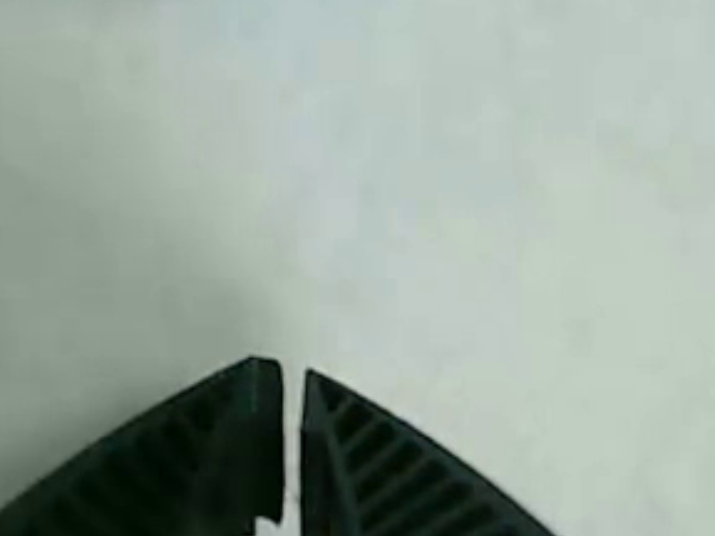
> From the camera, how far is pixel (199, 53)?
roughly 0.132 meters
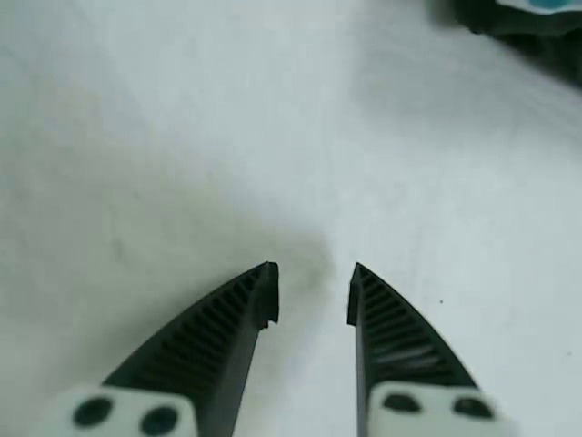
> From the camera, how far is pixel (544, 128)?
roughly 0.154 meters
